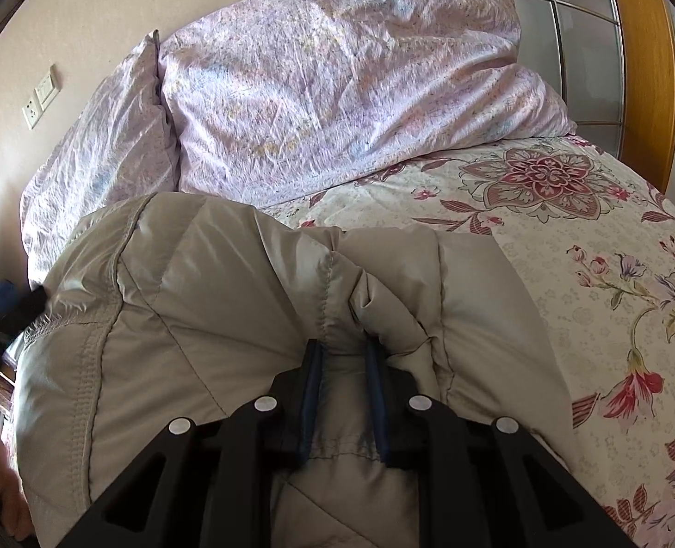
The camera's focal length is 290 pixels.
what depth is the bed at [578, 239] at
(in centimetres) 16.1
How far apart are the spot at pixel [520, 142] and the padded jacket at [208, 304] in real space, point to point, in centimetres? 38.9
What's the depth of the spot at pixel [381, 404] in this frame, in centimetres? 7.5
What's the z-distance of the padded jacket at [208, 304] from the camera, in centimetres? 10.8
